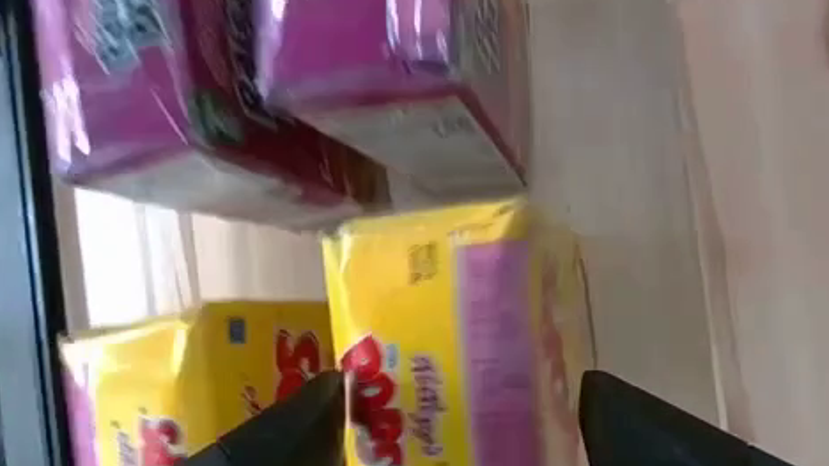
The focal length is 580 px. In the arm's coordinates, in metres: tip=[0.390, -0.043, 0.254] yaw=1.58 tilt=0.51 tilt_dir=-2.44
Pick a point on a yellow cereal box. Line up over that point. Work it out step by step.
Yellow cereal box: pixel (457, 392)
Going straight down, the gripper lands at: (470, 399)
Offset right in the picture ≈ -0.001 m
Offset up in the picture ≈ 0.003 m
Picture right, in the arm's axes = (cos(yaw), sin(yaw)) = (cos(1.58), sin(1.58)) = (-0.009, 1.000)
Picture up, in the arm's axes = (-sin(yaw), cos(yaw)) = (-1.000, -0.009)
Move = offset right * picture right + offset up * picture up = -0.001 * (-0.009, 1.000) + 0.003 * (-1.000, -0.009) = (-0.003, -0.001) m
Goal = tip + move = (0.390, -0.043) + (-0.003, -0.001) = (0.387, -0.044) m
Length of the move = sqrt((-0.003)^2 + (-0.001)^2) = 0.003 m
Lined up before the move (within 0.02 m)? 0.003 < 0.02, so yes
